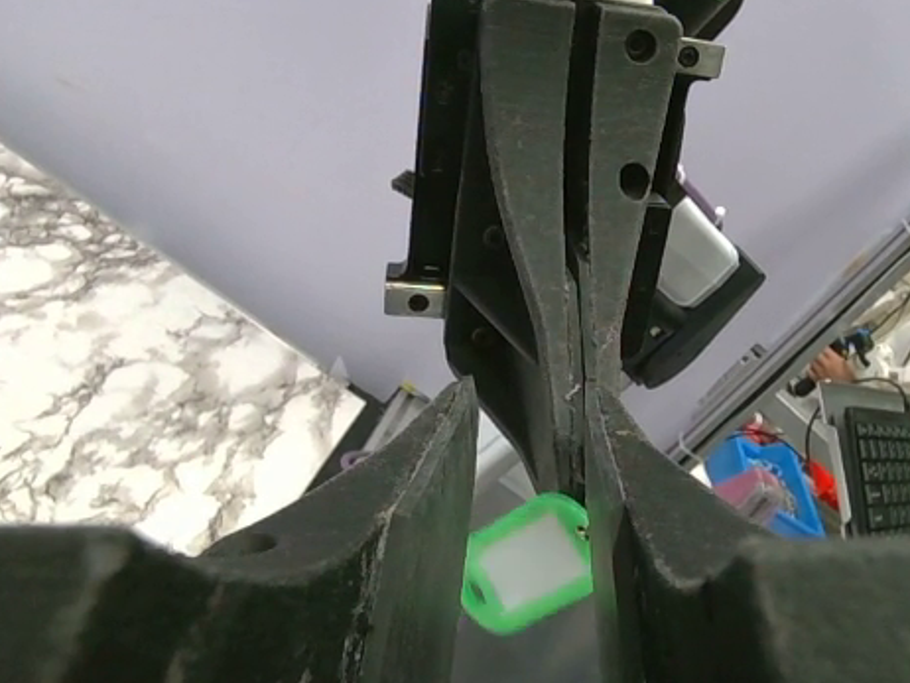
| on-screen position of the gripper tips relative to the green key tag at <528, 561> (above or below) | above |
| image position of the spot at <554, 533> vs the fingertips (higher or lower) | lower |
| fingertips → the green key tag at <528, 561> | 3 centimetres |
